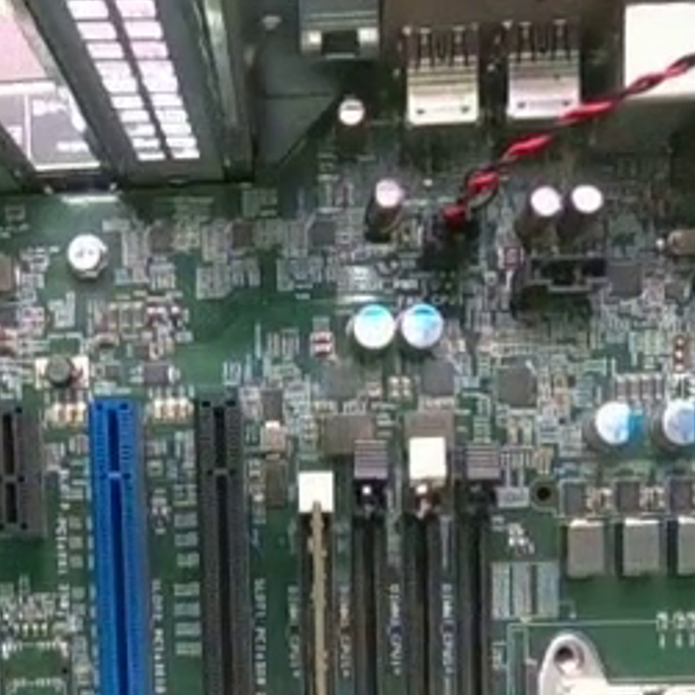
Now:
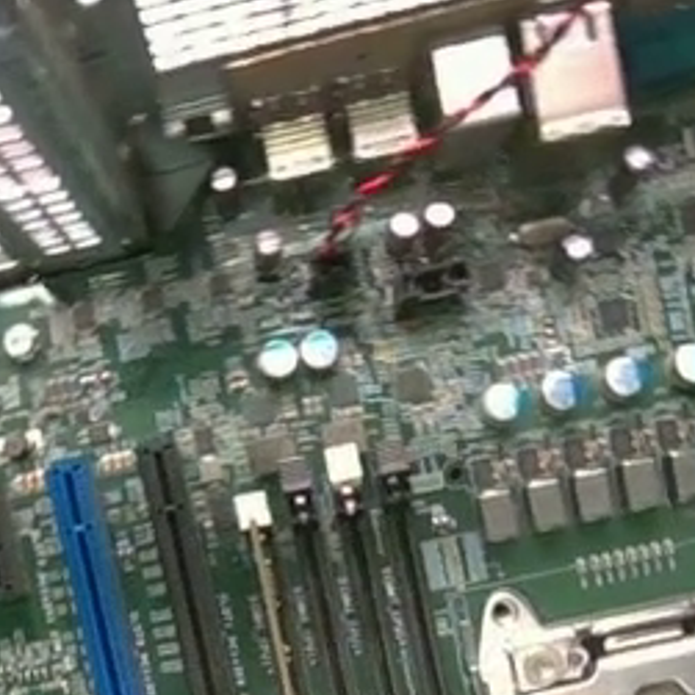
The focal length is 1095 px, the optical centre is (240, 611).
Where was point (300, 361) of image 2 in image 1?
[397, 334]
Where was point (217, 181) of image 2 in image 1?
[344, 112]
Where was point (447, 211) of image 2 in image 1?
[595, 197]
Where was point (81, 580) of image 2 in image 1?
[106, 533]
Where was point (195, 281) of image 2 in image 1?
[294, 223]
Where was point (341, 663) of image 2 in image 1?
[378, 679]
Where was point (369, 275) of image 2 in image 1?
[491, 254]
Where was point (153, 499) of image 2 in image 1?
[203, 459]
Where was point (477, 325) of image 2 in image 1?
[601, 332]
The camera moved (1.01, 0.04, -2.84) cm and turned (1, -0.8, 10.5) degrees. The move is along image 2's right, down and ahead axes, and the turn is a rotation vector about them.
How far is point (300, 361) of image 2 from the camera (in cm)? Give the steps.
Same point in image 1: (397, 334)
Lens distortion: small
Corrected for the turn = (397, 334) rotated by (-1, 0.8, -10.5) degrees = (361, 328)
Disparity in x = 361 - 300 = 61 px
Pixels from centre = 361 - 240 = 121 px
Depth = (focal length * move right - pixels from centre * move ahead) / disparity = (1095 * 1.01 - 121 * (-2.84)) / 61 = (1105.95 - (-343.64)) / 61 = 1449.59 / 61 = 23.8 cm
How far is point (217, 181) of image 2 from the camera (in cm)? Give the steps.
Same point in image 1: (344, 112)
Lens distortion: small
Corrected for the turn = (344, 112) rotated by (-1, 0.8, -10.5) degrees = (268, 123)
Disparity in y = 123 - 181 = -58 px
Pixels from centre = 123 - 611 = -488 px
Depth = (focal length * move down - pixels from centre * move ahead) / disparity = (1095 * 0.04 - (-488) * (-2.84)) / (-58) = (43.8 - 1385.92) / (-58) = -1342.12 / (-58) = 23.1 cm
